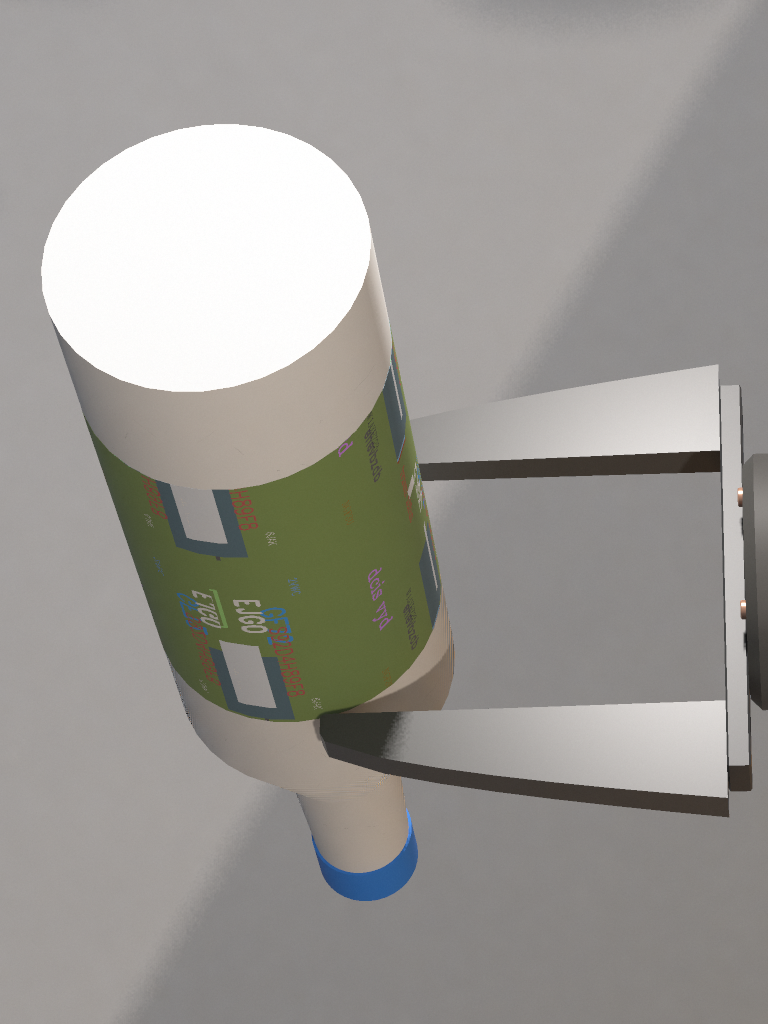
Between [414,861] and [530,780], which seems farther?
[414,861]

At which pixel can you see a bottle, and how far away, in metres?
(260, 461), 0.786 metres

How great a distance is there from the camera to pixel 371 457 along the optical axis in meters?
0.812

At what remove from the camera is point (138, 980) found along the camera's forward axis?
207.2cm

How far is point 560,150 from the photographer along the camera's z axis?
6.885ft

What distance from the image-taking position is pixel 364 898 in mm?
1022

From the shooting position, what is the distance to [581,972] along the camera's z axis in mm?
2069

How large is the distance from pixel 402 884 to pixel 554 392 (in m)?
0.178

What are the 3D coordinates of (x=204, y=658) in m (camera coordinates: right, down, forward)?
(-0.046, 0.037, 0.869)

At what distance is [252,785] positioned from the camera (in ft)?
6.817

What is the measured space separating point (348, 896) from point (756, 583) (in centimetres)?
21.8

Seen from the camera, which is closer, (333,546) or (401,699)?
(333,546)

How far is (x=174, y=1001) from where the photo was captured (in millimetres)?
2071

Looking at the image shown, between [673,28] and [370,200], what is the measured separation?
8.42 inches

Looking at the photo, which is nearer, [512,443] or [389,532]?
[389,532]

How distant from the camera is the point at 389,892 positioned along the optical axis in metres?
1.022

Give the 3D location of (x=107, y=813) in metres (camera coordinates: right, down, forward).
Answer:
(-0.168, 0.183, 2.078)

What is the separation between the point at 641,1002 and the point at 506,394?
377mm
